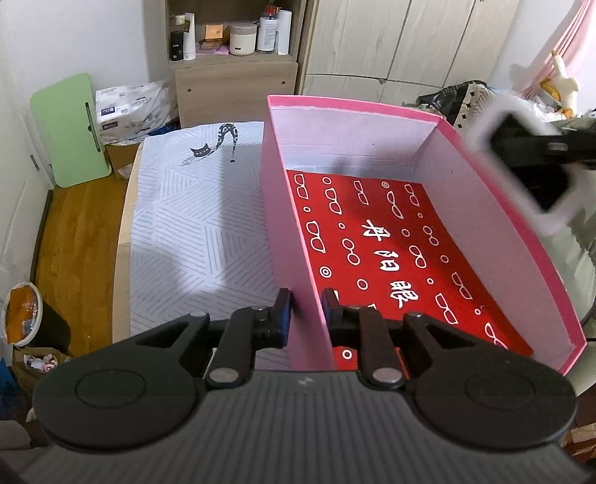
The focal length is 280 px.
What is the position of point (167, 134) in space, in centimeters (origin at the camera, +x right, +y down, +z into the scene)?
(-19.4, -13.6, 34.6)

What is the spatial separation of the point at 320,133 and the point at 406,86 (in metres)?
1.13

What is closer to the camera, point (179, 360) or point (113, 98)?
point (179, 360)

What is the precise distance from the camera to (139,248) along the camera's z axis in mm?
234

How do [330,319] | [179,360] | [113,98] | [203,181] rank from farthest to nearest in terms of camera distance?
1. [113,98]
2. [203,181]
3. [330,319]
4. [179,360]

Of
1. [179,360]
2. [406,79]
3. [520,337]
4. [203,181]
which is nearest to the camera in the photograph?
[179,360]

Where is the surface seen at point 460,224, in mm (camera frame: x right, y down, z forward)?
(173, -6, 273)

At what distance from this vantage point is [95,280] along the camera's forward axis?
89.3cm

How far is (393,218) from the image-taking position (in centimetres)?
28.5

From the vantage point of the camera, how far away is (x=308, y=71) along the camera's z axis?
3.113ft

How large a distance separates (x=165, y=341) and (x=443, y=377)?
0.09m

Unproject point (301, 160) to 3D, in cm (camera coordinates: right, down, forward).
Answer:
(-0.3, -7.6, 29.8)

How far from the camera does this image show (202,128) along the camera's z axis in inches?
14.42

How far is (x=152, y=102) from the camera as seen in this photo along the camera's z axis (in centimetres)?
95.1

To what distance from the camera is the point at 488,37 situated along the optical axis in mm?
954

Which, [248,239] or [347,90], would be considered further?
[347,90]

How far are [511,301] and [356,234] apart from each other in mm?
173

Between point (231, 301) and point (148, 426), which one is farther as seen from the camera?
point (231, 301)

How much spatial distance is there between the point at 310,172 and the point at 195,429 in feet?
0.95

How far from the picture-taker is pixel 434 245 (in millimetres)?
271

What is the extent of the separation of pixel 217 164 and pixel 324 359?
27.9 cm

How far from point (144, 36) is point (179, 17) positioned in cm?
28.6

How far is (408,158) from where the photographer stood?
325 millimetres
